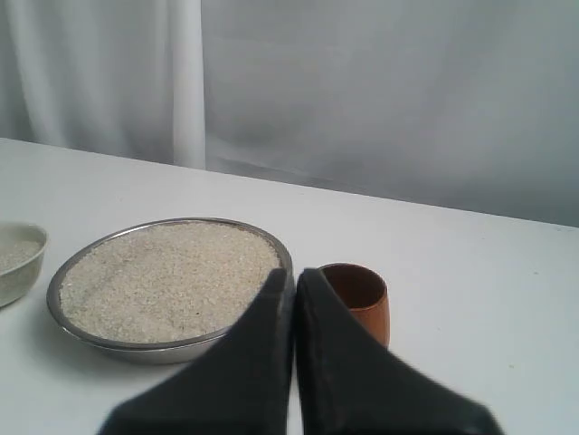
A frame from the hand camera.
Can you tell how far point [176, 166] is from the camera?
84.4 cm
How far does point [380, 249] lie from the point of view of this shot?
57.3 cm
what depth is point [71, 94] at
97.2 cm
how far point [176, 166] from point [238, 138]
16.7 cm
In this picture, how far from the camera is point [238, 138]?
95.5 cm
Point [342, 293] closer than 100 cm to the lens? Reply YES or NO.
YES
